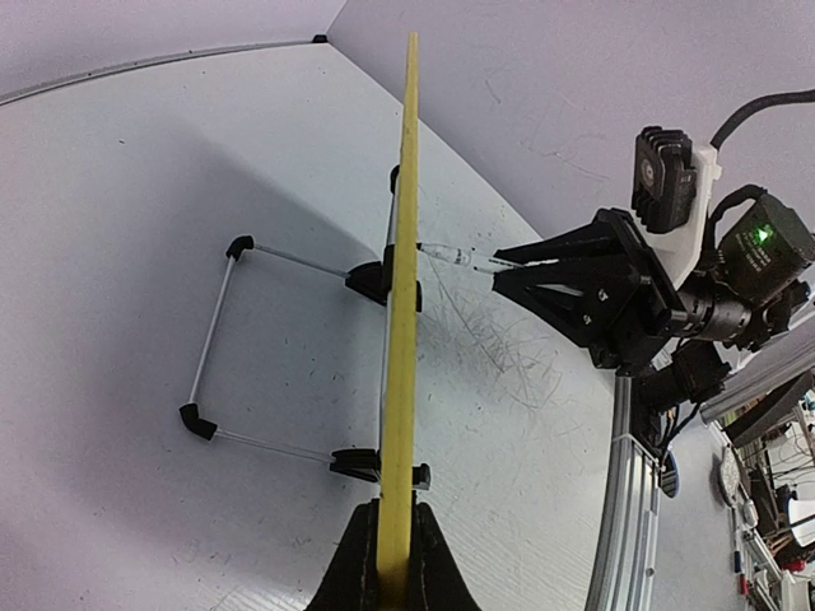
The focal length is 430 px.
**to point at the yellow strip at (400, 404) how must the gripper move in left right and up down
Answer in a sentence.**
In the wrist camera view, aligning the jaws with the yellow strip at (400, 404) takes a move of 0 millimetres right and 30 millimetres up.

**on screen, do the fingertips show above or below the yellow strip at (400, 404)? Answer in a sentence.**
In the 2D image, the fingertips are below the yellow strip at (400, 404).

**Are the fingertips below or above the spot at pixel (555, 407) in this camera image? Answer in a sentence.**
In the camera image, the fingertips are below the spot at pixel (555, 407).

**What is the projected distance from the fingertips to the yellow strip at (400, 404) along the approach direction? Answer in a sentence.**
Along the gripper's pointing direction, the yellow strip at (400, 404) lies ahead of the fingertips by 7 millimetres.

